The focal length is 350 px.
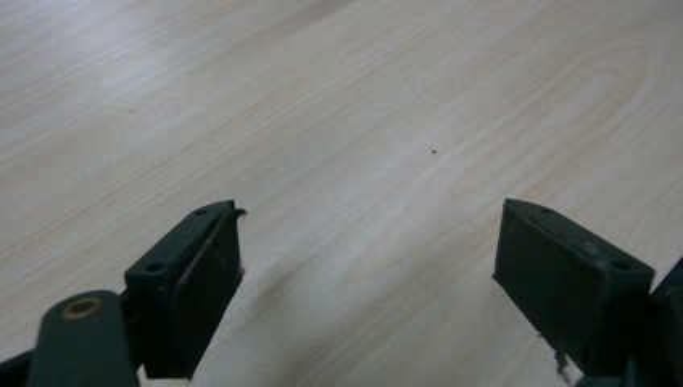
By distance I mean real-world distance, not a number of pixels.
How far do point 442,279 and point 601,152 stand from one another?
89 mm

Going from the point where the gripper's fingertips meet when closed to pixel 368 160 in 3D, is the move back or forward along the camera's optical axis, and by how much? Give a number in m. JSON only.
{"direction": "forward", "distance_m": 0.028}

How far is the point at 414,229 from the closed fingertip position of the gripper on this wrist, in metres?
0.023

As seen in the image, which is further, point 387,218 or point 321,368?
point 387,218

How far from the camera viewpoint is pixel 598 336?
0.064m

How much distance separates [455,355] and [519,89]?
0.387 feet

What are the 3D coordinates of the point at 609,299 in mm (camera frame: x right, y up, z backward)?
(48, -19, -62)

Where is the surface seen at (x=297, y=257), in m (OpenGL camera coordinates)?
(-0.016, -0.022, -0.124)

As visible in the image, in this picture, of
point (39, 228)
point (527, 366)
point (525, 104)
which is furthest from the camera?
point (525, 104)

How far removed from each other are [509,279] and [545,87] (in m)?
0.109

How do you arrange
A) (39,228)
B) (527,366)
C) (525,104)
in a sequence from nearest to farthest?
(527,366) → (39,228) → (525,104)

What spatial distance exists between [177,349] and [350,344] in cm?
5.9

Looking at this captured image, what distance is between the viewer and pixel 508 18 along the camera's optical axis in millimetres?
179

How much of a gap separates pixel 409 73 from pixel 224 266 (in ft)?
0.401

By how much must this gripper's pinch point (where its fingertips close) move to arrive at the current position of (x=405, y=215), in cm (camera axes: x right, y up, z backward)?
(1.4, -0.1, -1.7)

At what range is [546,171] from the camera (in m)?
0.139

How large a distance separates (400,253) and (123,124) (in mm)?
129

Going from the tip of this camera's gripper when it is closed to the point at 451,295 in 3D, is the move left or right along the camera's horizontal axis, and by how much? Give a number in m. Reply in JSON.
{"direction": "right", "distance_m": 0.027}

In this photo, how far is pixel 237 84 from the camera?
0.160m

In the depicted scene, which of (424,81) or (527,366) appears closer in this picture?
(527,366)

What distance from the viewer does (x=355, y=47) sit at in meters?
0.170

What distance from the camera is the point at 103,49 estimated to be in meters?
0.171

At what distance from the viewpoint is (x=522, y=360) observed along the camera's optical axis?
0.109m

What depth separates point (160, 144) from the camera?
145 millimetres

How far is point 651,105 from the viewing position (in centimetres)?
15.3

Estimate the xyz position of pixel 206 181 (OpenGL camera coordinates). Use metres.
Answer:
(-0.053, 0.005, -0.138)

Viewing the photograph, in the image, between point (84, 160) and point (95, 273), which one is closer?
point (95, 273)
